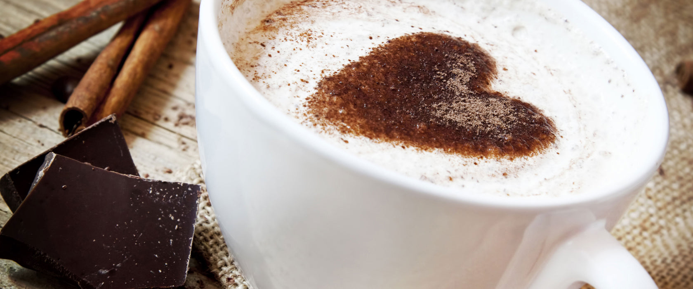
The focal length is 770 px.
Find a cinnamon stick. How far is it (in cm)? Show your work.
Pixel: (99, 77)
Edge pixels: (63, 134), (143, 11)
Apparent size = sqrt((143 - 63)^2 + (134 - 11)^2) = 147 px
True size: about 3.8 cm
Depth = focal length * true size / apparent size = 770 * 3.8 / 147 = 19.9 cm
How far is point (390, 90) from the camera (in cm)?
14.4
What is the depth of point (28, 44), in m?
0.194
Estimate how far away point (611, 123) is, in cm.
15.6
